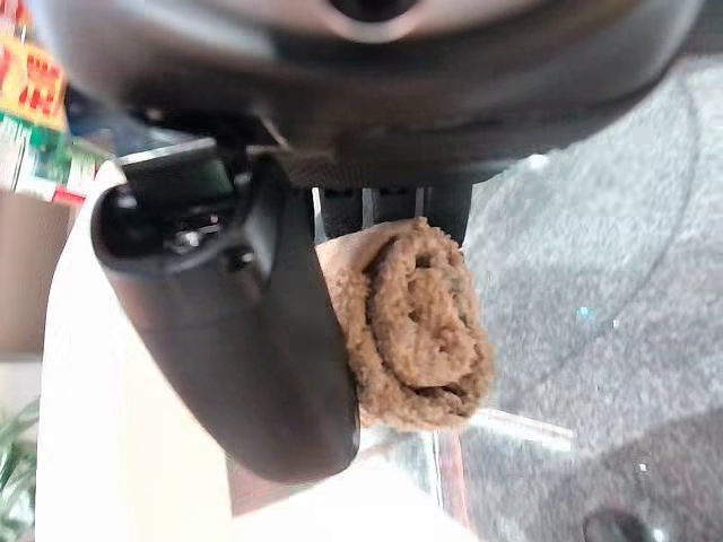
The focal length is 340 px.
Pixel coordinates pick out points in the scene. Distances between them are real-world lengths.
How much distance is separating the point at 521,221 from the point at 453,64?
0.494 metres

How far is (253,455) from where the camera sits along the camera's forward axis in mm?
82

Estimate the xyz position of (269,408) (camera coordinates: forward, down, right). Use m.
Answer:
(0.073, 0.027, -0.019)

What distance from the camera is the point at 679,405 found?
36.8 cm

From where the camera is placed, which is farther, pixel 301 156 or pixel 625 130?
pixel 625 130

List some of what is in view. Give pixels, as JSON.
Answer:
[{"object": "cloth", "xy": [418, 328]}]

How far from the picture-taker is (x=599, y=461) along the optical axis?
407 mm

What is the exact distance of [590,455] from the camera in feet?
1.355

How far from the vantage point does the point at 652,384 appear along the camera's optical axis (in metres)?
0.384

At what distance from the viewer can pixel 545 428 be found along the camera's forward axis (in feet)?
1.460

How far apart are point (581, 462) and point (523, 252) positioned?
0.273 meters

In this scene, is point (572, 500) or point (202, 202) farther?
point (572, 500)

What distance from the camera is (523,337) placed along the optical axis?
18.54 inches

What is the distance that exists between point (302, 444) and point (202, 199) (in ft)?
0.197

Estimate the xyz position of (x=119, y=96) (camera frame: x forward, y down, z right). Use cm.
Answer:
(4.8, -2.6, -3.4)

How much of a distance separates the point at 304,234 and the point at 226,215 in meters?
0.016

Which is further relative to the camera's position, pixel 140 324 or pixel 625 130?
pixel 625 130

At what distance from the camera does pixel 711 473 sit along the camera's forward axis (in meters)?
0.345
